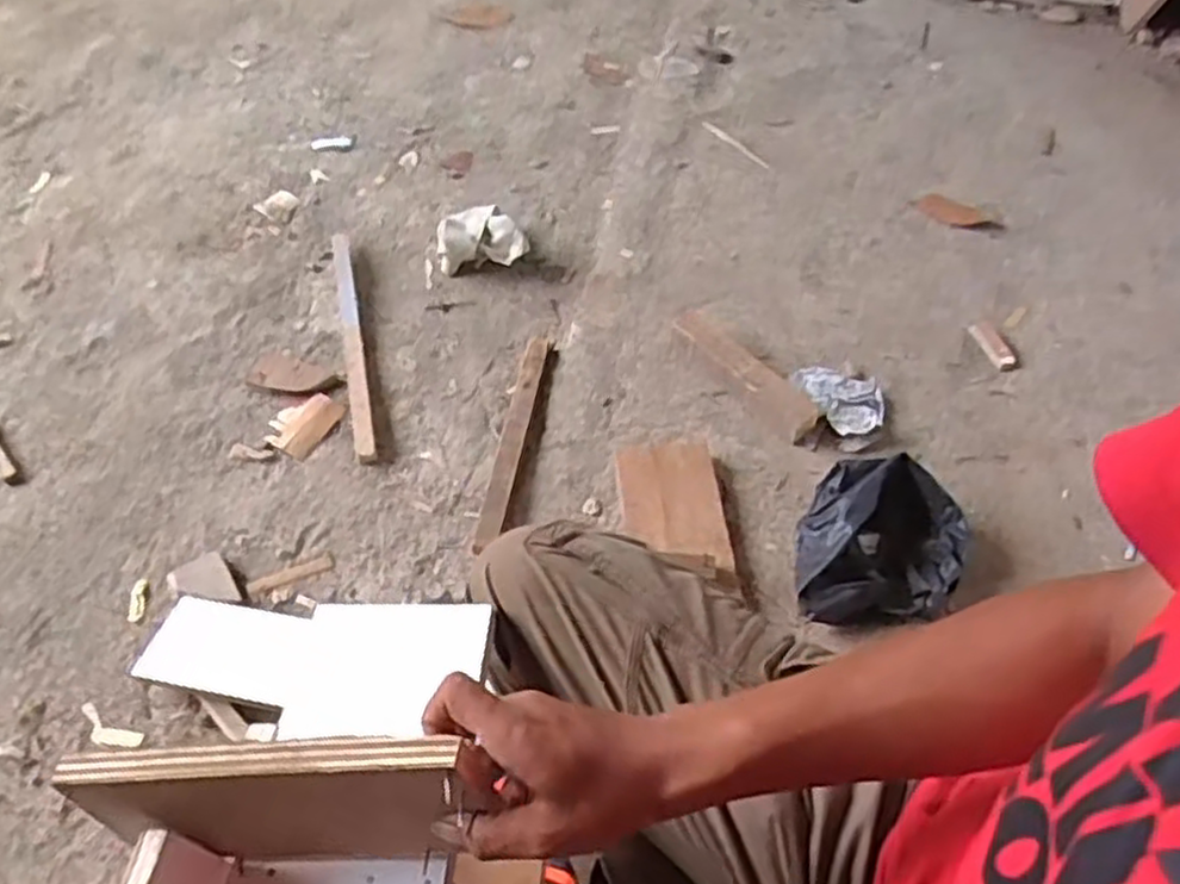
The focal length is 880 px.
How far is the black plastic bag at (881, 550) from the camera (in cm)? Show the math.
Opposite edges: (879, 457), (879, 625)
True size ≈ 19.1 cm
Size in the image = 625 − 457 = 168 px
Depth = focal length × true size / size in the image = 880 × 19.1 / 168 = 100.0 cm
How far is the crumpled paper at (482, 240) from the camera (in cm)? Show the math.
Opposite edges: (436, 252), (527, 236)
True size ≈ 14.0 cm
Size in the image = √((527 − 436)² + (252 − 236)²) = 92 px
Depth = focal length × true size / size in the image = 880 × 14.0 / 92 = 133.9 cm
